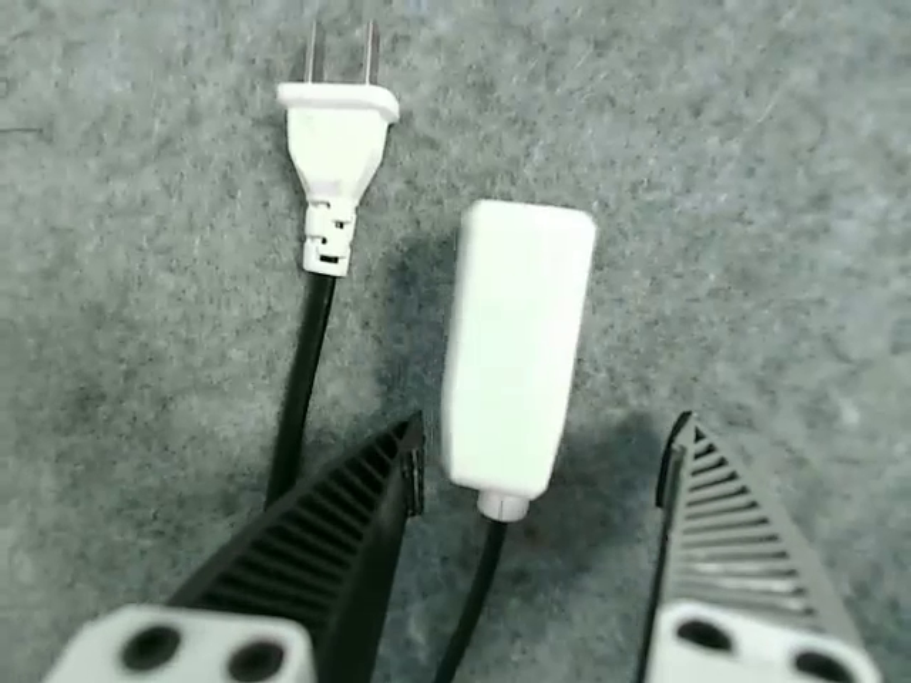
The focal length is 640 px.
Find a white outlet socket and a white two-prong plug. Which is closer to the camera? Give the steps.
White outlet socket: pixel (515, 343), depth ≈ 10.9 cm
White two-prong plug: pixel (336, 134), depth ≈ 13.5 cm
Depths: 10.9 < 13.5
Closer: white outlet socket
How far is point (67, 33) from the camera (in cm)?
16.0
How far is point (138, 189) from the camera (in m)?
0.154
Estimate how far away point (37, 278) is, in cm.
15.7
